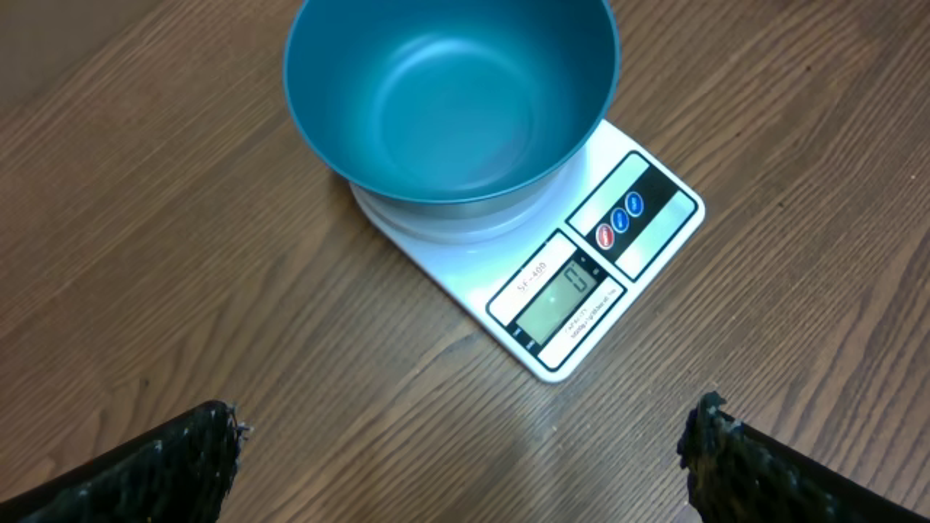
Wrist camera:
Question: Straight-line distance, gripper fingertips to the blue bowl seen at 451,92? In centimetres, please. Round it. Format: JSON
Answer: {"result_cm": 25}

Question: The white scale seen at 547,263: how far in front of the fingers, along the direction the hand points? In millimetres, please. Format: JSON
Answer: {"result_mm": 182}

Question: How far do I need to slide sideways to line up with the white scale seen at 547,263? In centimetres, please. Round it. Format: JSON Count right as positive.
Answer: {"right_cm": 5}

